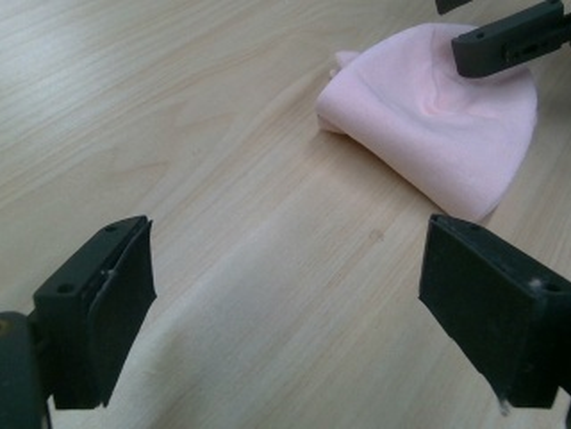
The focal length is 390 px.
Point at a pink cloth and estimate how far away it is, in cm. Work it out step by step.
Position in the image: (445, 124)
Edges: (362, 54), (520, 161)
Size in the image = √((520 − 362)² + (161 − 54)²) = 191 px
Actual size ≈ 8.6 cm
Depth = focal length × actual size ÷ size in the image = 390 × 8.6 ÷ 191 = 17.6 cm
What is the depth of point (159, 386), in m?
0.124
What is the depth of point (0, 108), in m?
0.177
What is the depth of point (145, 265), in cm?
9.3
